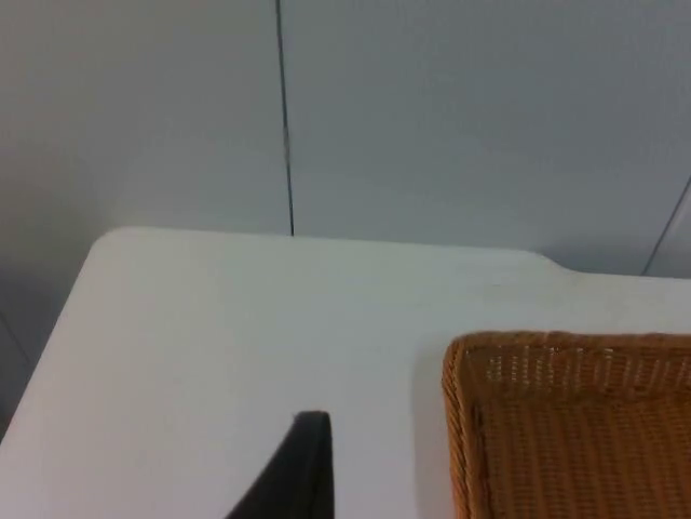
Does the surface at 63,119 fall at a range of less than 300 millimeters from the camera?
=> no
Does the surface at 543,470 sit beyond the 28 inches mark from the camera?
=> no
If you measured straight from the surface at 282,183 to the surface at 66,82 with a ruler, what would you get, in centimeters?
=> 21.9 centimeters
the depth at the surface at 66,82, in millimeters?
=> 606 millimeters
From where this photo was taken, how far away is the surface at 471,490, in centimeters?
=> 48.9 centimeters
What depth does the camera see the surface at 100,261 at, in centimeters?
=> 70.9 centimeters
